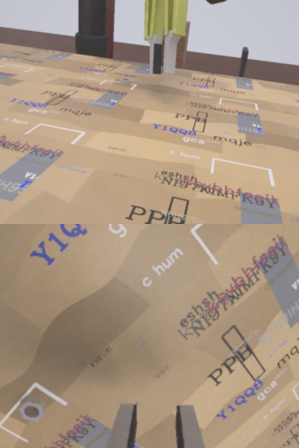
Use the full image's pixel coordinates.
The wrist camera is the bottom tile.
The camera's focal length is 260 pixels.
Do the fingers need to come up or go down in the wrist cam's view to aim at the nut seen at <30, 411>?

Down, in the camera frame.

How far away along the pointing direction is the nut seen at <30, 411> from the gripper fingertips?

About 1.4cm, forward only.

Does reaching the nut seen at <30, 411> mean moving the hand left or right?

My answer: left.

